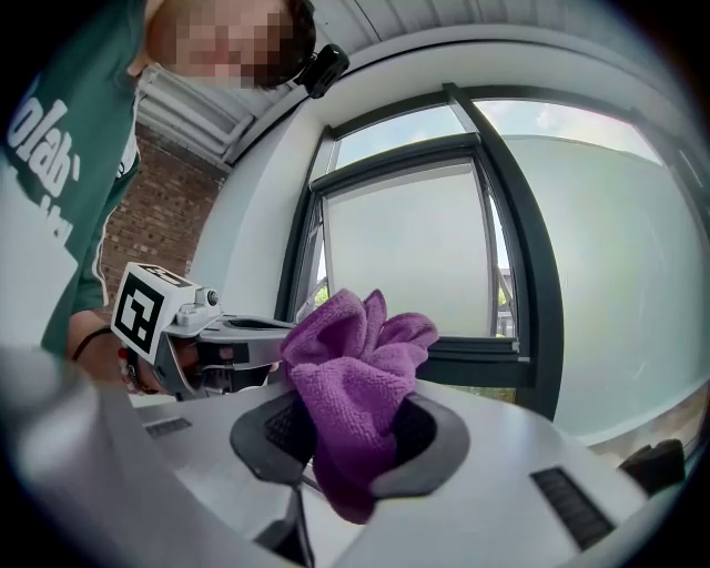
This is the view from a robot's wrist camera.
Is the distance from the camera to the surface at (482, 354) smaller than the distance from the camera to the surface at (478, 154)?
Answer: Yes.
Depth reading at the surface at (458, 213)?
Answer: About 21.8 inches.
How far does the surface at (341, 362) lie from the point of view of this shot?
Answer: About 3.1 inches.
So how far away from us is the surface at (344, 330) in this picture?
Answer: About 3.8 inches.
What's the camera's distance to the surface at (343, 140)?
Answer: About 36.7 inches.
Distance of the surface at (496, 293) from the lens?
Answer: About 18.9 inches.
